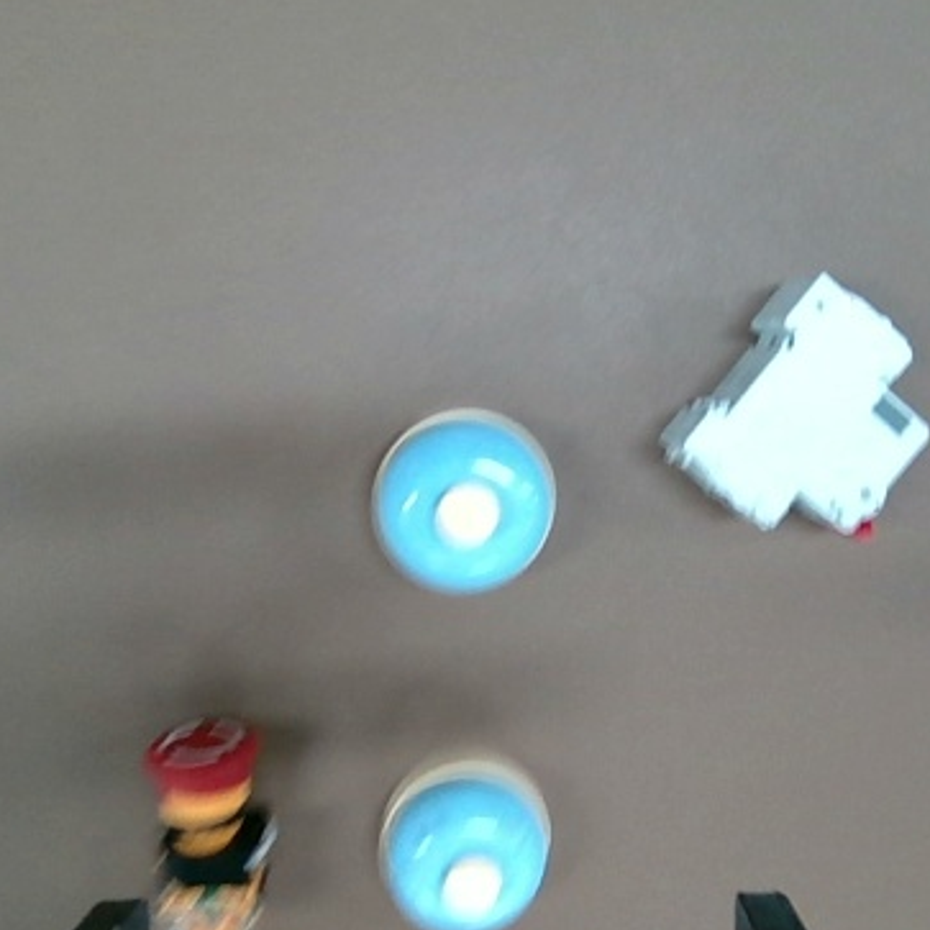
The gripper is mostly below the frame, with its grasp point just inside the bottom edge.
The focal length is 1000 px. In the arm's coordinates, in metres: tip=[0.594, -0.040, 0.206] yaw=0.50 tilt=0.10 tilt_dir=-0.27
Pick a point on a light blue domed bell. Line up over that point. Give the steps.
Light blue domed bell: pixel (465, 482)
Spot straight below the gripper: (432, 611)
Gap right in the picture ~ 0.011 m
Gap up in the picture ~ 0.051 m
Picture right, in the arm's axes = (cos(yaw), sin(yaw)) = (cos(0.50), sin(0.50)) = (0.878, 0.479)
Picture up, in the arm's axes = (-sin(yaw), cos(yaw)) = (-0.479, 0.878)
Move = gap right * picture right + gap up * picture up = 0.011 * (0.878, 0.479) + 0.051 * (-0.479, 0.878) = (-0.015, 0.050) m
New position = tip + move = (0.594, -0.040) + (-0.015, 0.050) = (0.579, 0.010) m
Length of the move = sqrt((-0.015)**2 + 0.050**2) = 0.052 m
Lined up already (within 0.02 m)? 0.052 >= 0.02, so no
